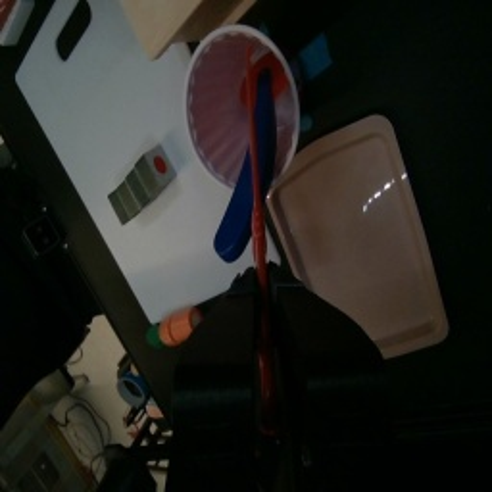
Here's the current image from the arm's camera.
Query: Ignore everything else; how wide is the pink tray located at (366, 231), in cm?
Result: around 15.0 centimeters
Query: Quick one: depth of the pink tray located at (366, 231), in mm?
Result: around 343 millimeters
